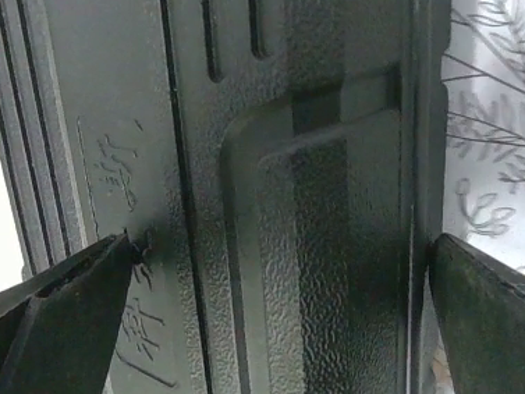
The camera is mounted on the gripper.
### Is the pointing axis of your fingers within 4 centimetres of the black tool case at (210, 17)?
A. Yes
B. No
B.

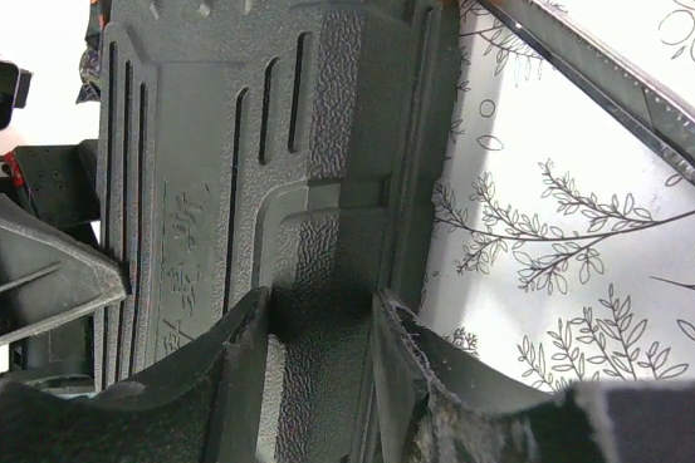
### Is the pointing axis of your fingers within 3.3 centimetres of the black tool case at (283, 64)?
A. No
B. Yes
A.

